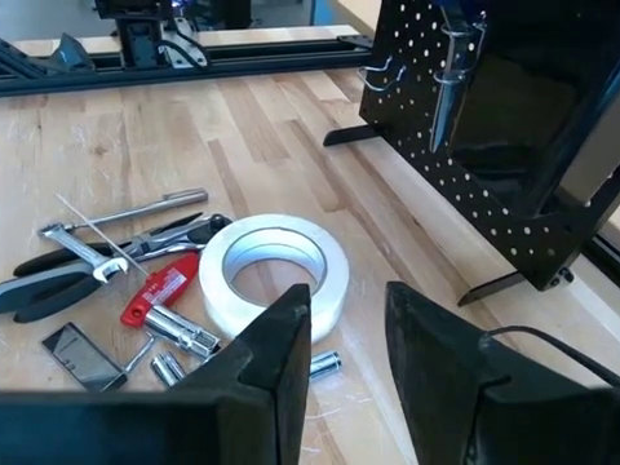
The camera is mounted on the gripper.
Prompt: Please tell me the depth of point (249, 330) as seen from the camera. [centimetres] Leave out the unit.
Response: 7.6

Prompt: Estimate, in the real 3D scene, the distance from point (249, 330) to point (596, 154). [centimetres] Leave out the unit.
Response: 22.5

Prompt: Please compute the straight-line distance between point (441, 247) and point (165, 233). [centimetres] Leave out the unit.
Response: 25.0

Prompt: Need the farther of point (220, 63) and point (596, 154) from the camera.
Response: point (220, 63)

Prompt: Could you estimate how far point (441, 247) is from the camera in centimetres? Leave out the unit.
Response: 39.9

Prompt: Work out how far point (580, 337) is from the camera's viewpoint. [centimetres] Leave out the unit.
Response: 33.9

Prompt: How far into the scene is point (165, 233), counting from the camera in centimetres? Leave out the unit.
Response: 34.4

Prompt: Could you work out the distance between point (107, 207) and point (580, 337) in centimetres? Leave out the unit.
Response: 43.4

